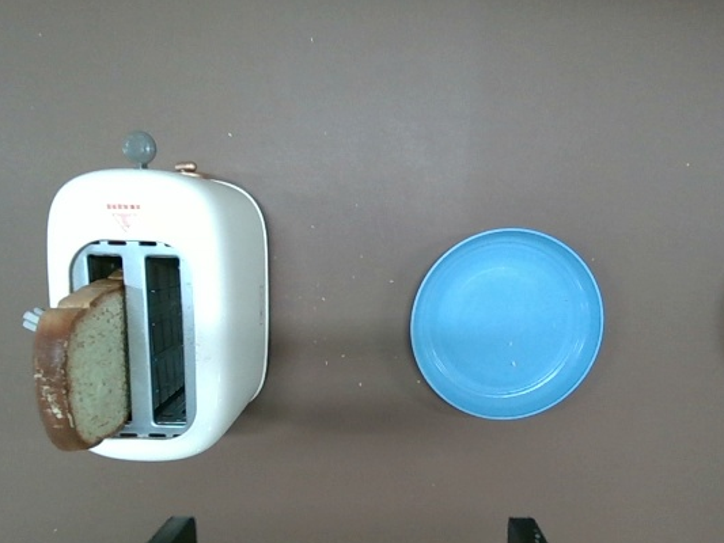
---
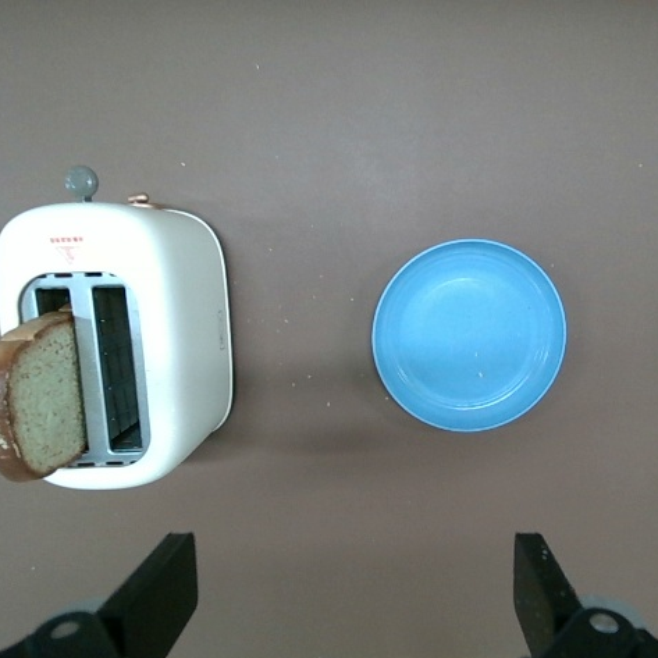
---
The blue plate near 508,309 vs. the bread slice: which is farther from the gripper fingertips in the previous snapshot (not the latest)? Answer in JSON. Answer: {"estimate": "blue plate"}
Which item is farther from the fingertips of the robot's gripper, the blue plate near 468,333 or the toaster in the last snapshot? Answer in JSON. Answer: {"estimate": "blue plate"}
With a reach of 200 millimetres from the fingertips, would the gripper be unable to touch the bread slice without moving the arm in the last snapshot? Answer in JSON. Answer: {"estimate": true}
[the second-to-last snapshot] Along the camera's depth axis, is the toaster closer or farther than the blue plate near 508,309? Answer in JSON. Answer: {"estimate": "closer"}
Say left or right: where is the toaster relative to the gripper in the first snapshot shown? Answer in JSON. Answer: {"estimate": "left"}
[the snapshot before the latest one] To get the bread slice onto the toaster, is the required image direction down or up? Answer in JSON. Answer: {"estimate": "up"}
